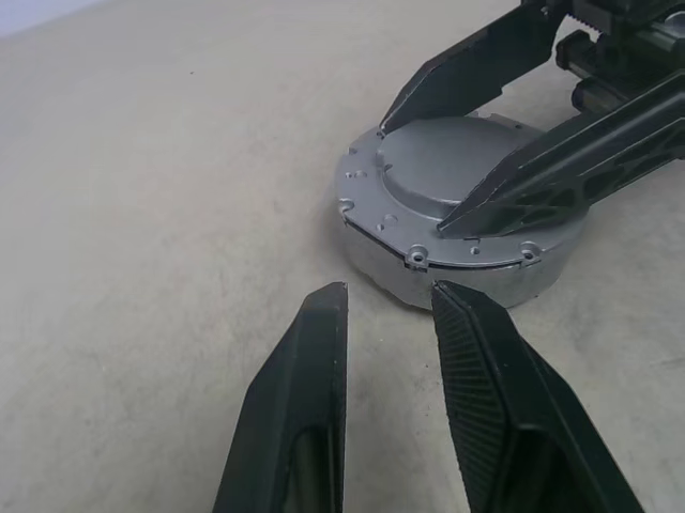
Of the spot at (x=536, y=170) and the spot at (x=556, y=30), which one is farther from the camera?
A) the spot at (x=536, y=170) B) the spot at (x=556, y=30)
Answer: B
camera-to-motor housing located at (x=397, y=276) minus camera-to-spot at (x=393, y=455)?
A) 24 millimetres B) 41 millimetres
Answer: A
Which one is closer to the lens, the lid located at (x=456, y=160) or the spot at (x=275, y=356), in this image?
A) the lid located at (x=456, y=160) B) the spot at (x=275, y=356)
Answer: B
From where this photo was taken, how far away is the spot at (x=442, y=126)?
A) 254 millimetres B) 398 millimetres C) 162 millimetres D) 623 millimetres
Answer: C
